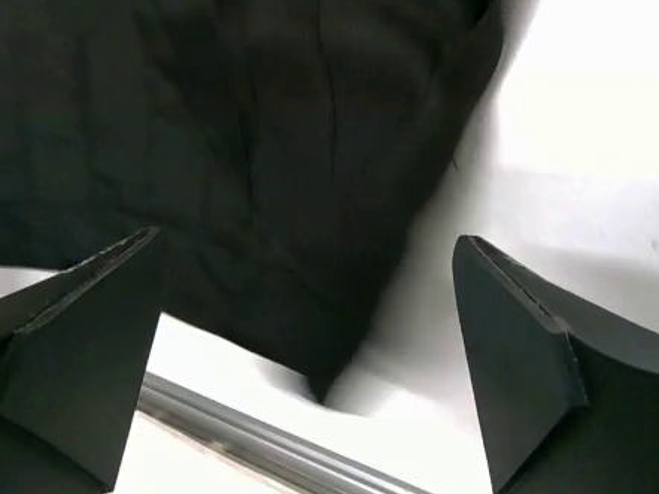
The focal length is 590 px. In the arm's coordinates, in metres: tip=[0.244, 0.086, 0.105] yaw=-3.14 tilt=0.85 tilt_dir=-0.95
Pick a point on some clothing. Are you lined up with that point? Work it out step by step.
Clothing: at (231, 39)
Going straight down, the gripper lands at: (456, 179)
Error right in the image ≈ -0.101 m
Error up in the image ≈ 0.053 m
Image right, in the arm's axes = (cos(yaw), sin(yaw)) = (cos(-3.14), sin(-3.14)) = (-1.000, -0.002)
Image up, in the arm's axes = (-sin(yaw), cos(yaw)) = (0.002, -1.000)
Move = error right × image right + error up × image up = -0.101 × (-1.000, -0.002) + 0.053 × (0.002, -1.000) = (0.101, -0.053) m
Goal = tip + move = (0.244, 0.086) + (0.101, -0.053) = (0.345, 0.033) m
Distance to move = √(0.101² + (-0.053)²) = 0.114 m
Lined up (within 0.02 m)? 0.114 ≥ 0.02, so no
